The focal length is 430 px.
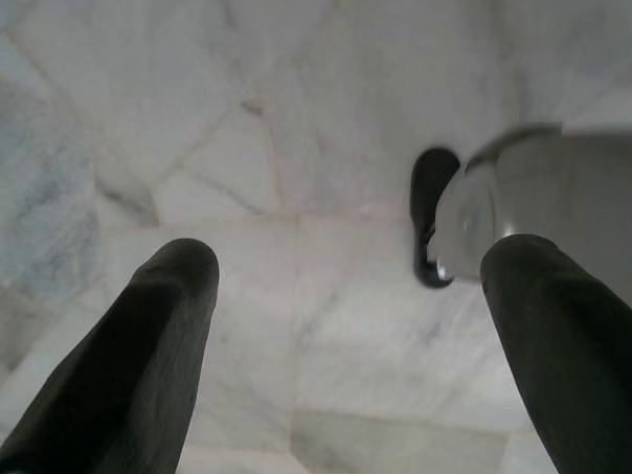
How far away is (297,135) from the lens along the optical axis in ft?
1.909

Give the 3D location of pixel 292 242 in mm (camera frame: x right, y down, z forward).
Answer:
(-33, 8, 609)

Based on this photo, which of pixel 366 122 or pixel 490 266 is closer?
pixel 490 266

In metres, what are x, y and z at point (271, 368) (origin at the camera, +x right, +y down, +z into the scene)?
(-0.067, 0.201, 0.649)

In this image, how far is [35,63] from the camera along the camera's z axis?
0.616 meters

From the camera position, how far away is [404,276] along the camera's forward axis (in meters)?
0.596

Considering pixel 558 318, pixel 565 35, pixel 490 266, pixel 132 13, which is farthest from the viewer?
pixel 132 13

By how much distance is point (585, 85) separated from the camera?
1.725ft

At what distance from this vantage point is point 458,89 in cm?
54.5

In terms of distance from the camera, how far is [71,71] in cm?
61.0

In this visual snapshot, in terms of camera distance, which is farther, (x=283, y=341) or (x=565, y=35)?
(x=283, y=341)

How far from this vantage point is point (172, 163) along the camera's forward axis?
0.614 m

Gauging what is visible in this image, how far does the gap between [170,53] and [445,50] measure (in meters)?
0.369

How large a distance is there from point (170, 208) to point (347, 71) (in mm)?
317

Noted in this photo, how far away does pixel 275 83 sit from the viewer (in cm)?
57.3

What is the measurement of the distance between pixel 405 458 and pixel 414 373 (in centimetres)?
14.6

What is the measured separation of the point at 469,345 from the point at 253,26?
529 millimetres
